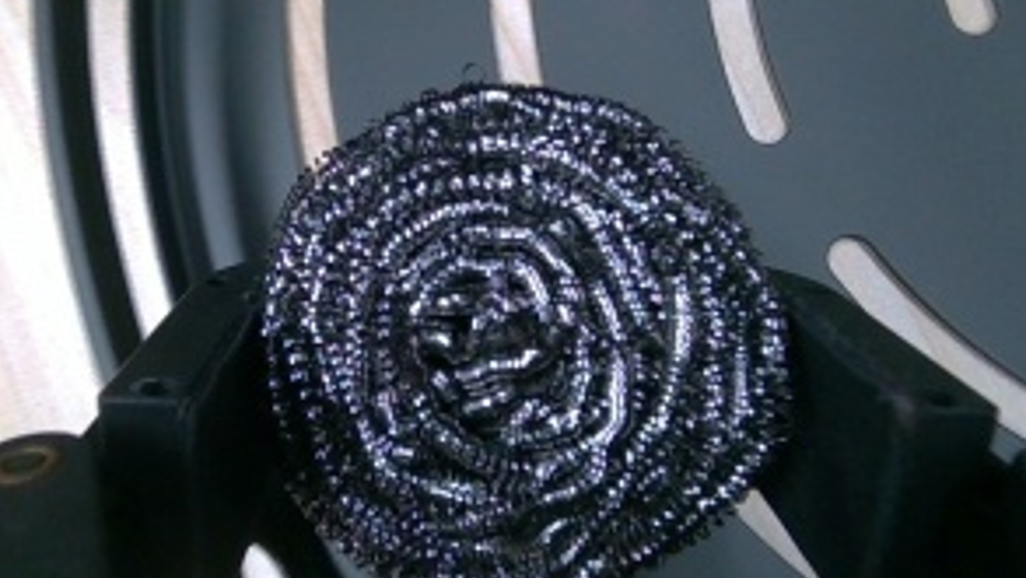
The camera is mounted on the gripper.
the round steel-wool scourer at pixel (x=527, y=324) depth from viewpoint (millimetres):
64
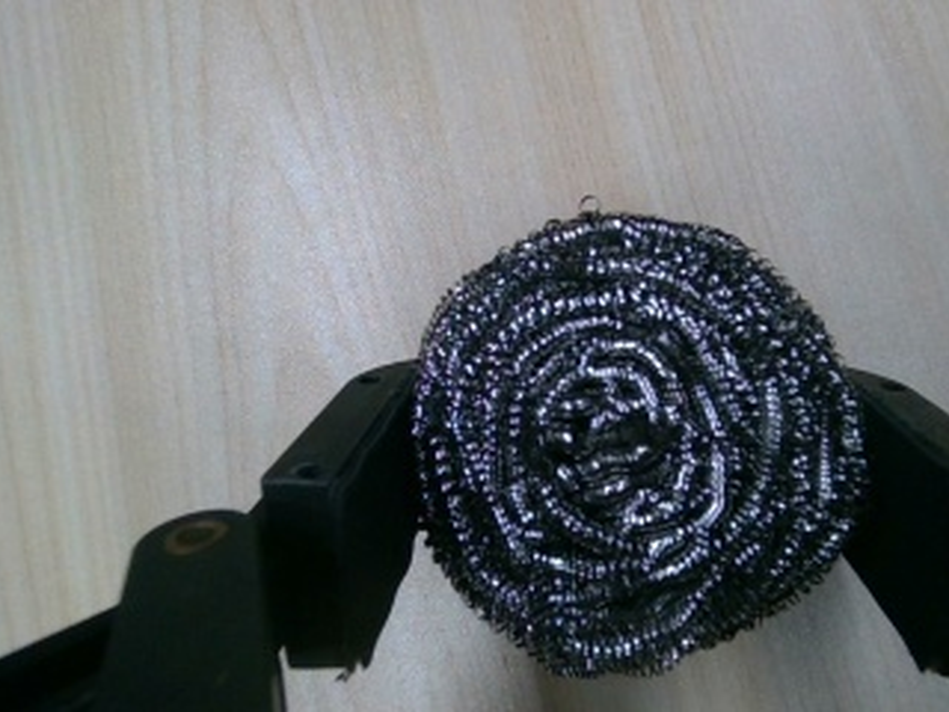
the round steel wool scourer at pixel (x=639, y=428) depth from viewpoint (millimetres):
66
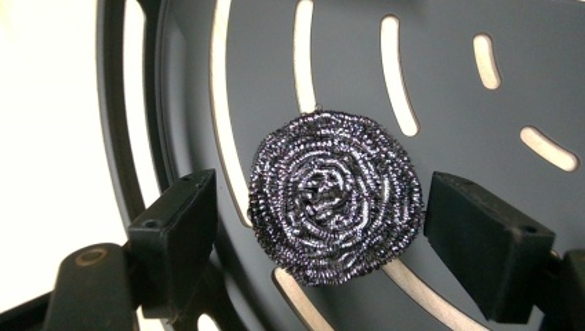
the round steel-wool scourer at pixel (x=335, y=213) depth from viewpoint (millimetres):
92
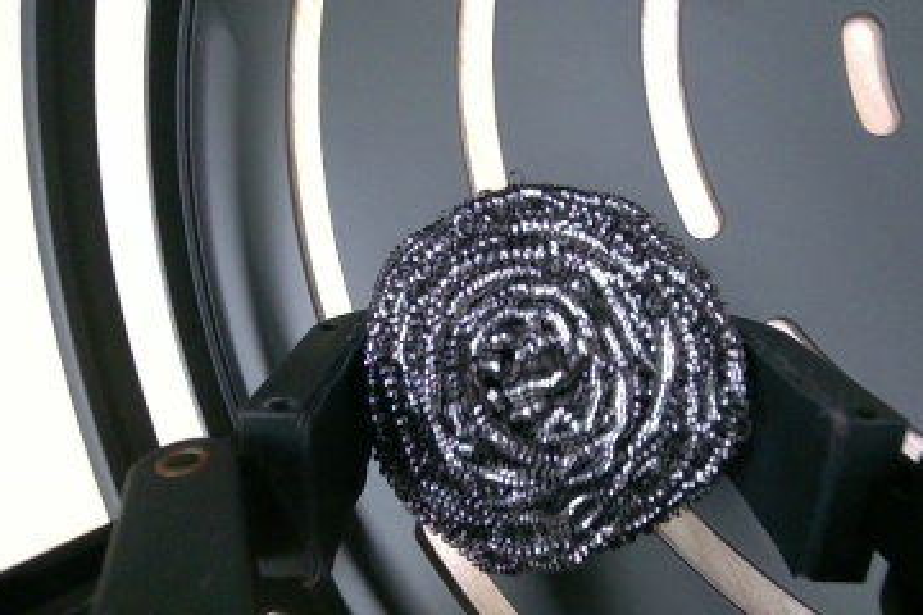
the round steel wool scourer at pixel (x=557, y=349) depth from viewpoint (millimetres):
64
